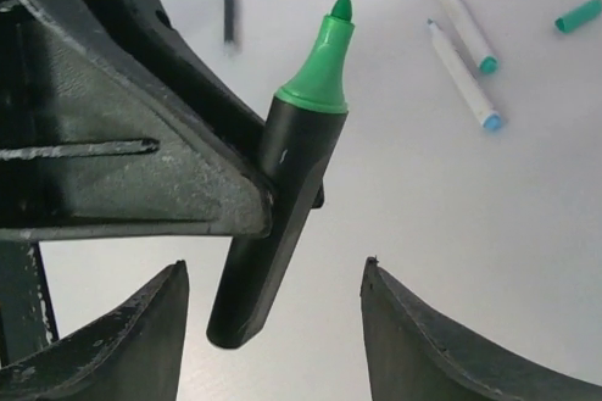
[request] if the hand moves 50 cm straight ahead, does it still fall short of the white pen at x=472, y=93
Reply YES or NO.
[reply] NO
[request] Is the pointing axis of your fingers within 2.4 cm of the black green-tipped marker at x=307, y=117? Reply YES or NO.
[reply] NO
[request] Which way should the end effector shift to line up with the white pen at x=472, y=93, left or right? Reply in plain English.
[reply] For the white pen at x=472, y=93, it's right.
[request] How far does the arm still need to advance before the fingertips are even with the black green-tipped marker at x=307, y=117? Reply in plain English.
[reply] 1.4 cm or so.
